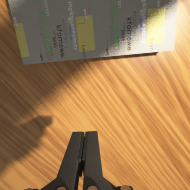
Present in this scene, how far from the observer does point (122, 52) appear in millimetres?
218

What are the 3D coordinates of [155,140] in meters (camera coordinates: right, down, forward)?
(0.129, 0.097, 0.303)

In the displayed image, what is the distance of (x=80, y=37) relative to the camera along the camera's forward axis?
21.3 cm

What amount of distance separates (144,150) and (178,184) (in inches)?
5.15

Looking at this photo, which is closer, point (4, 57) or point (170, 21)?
point (170, 21)

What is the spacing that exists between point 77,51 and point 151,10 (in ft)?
0.393

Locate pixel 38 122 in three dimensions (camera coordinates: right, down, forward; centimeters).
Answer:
(-11.9, 5.8, 29.6)

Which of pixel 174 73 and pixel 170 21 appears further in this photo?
pixel 174 73

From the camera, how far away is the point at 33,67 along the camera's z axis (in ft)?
0.861

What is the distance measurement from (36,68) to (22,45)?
5.4 centimetres

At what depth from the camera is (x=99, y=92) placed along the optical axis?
274 millimetres

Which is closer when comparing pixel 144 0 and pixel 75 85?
pixel 144 0

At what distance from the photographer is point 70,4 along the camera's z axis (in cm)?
20.0

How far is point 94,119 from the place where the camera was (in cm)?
29.1

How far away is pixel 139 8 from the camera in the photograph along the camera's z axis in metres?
0.200

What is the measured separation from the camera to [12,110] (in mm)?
289

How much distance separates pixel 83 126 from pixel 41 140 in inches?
3.91

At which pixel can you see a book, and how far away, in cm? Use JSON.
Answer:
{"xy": [92, 28], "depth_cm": 20.9}
